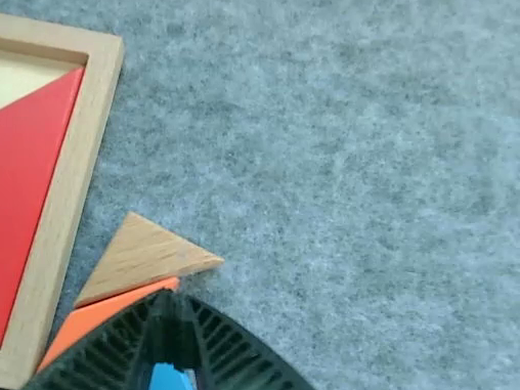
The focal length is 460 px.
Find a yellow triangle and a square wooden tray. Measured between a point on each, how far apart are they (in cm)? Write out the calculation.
Yellow triangle: pixel (143, 255), depth ≈ 14.2 cm
Square wooden tray: pixel (0, 56), depth ≈ 16.7 cm
Offset in the image plane ≈ 8.8 cm
Depth offset = 16.7 − 14.2 = 2.5 cm
Total distance = √(offset in the image plane² + depth offset²) = √(8.8² + 2.5²) = 9.1 cm
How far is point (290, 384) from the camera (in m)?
0.09
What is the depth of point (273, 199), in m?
0.16
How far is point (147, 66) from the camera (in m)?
0.17
